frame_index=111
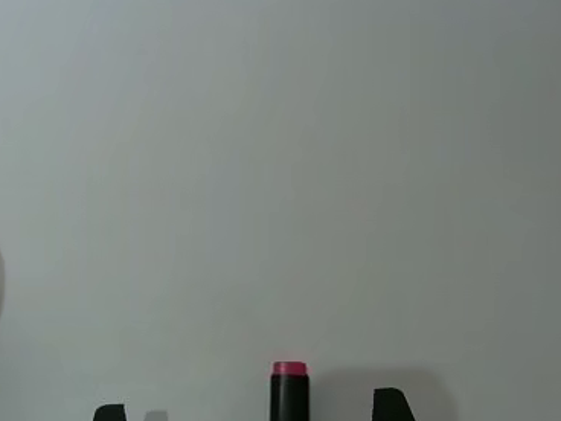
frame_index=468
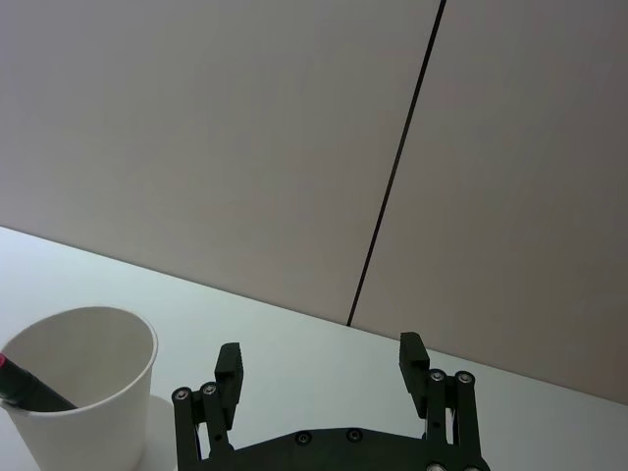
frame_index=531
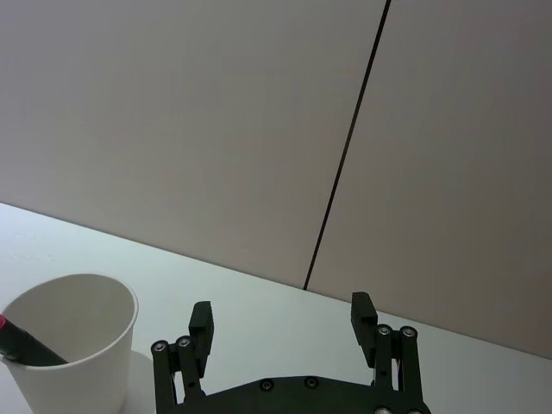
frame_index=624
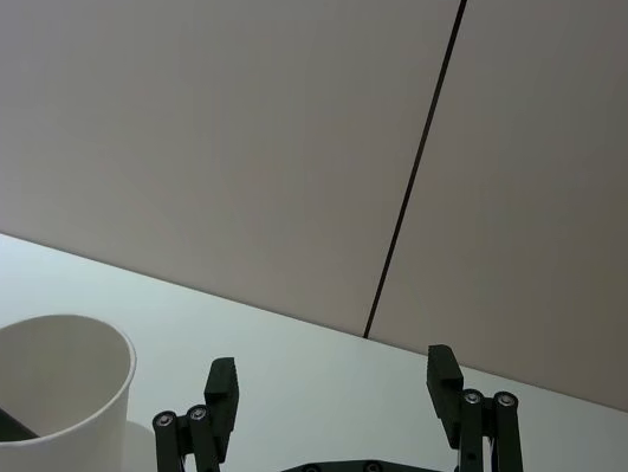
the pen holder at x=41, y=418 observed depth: 277 mm
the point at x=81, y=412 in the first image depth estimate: 217 mm
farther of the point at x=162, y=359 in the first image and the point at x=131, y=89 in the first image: the point at x=131, y=89 in the first image
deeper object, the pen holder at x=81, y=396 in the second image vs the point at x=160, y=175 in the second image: the point at x=160, y=175 in the second image
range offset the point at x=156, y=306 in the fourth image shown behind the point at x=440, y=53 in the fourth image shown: 122 mm
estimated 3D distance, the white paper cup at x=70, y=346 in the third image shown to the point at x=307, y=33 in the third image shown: 344 mm
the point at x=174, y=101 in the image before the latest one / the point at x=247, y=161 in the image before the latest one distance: 106 mm
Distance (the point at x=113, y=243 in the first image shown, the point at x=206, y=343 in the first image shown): 57 mm
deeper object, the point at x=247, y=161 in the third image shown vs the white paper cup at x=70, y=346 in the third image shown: the point at x=247, y=161 in the third image shown
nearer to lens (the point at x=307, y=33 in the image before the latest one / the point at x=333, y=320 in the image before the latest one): the point at x=307, y=33 in the image before the latest one
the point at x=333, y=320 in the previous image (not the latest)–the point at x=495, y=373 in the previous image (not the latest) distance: 194 mm
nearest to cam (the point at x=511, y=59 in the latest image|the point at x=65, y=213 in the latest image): the point at x=511, y=59 in the latest image
